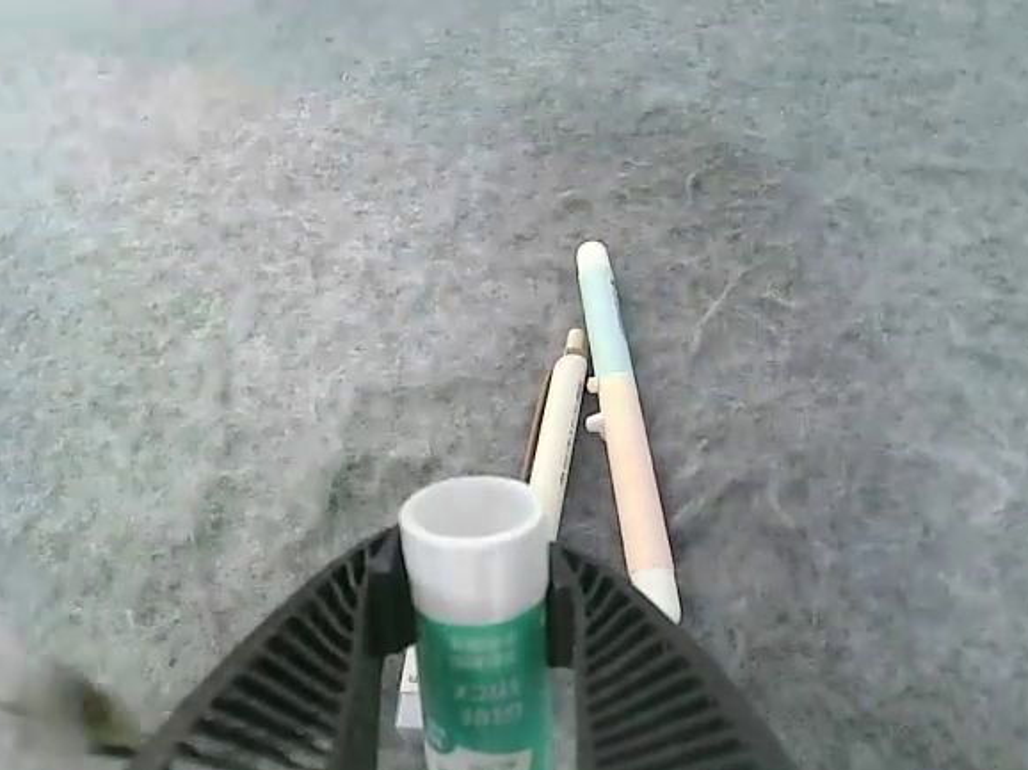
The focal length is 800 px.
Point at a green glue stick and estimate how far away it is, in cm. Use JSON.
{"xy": [500, 520], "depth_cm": 12.7}
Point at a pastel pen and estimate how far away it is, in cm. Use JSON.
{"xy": [619, 422], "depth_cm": 23.2}
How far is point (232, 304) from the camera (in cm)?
30.6
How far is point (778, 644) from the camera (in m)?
0.197
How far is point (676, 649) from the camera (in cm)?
10.3
